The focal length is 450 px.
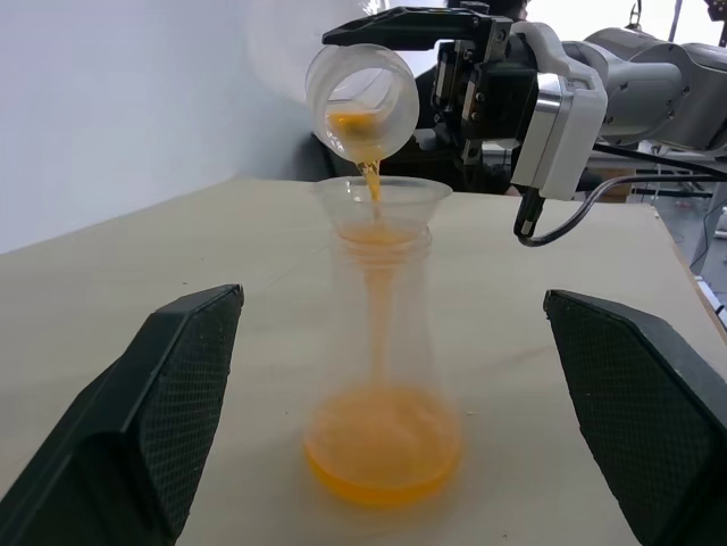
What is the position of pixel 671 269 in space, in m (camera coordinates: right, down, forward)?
(0.359, -0.007, 0.515)

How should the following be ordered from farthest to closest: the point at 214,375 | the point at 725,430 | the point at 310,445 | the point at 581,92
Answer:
the point at 310,445, the point at 581,92, the point at 214,375, the point at 725,430

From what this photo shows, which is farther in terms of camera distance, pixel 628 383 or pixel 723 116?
pixel 723 116

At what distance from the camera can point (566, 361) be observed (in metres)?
0.092

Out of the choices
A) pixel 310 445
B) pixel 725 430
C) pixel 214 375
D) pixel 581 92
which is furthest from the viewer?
pixel 310 445

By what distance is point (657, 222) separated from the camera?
0.655 meters

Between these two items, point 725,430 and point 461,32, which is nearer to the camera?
point 725,430

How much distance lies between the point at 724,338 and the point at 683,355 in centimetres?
40.0

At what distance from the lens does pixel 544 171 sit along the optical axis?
207mm

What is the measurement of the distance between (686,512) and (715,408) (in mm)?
16

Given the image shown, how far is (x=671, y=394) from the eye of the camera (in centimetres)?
6.3

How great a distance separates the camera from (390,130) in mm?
214

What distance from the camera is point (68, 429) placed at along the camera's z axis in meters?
0.056

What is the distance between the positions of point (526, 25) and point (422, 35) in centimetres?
5.6

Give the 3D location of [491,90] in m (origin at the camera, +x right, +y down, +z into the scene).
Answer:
(0.059, -0.086, 0.207)

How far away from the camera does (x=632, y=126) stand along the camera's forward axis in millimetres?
271

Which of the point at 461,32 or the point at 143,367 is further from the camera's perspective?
the point at 461,32

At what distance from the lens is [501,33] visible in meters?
0.212

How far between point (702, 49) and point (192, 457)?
342 millimetres

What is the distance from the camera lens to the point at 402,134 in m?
0.214

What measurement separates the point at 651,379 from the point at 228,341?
0.249 feet

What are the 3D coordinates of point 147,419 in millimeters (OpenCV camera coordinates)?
(-29, 19, 59)
